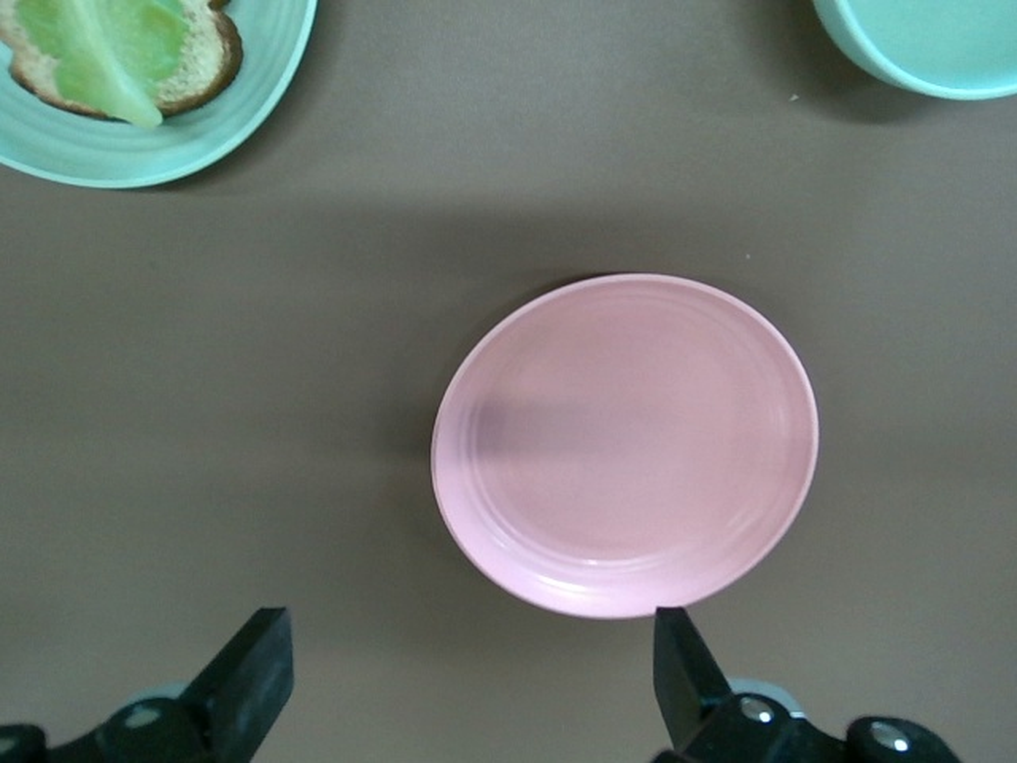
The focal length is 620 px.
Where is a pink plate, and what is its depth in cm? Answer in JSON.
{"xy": [626, 444], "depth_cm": 33.8}
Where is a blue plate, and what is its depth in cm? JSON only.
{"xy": [61, 147], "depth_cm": 26.7}
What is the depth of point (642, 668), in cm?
39.9
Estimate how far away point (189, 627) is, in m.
0.380
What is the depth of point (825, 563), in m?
0.371
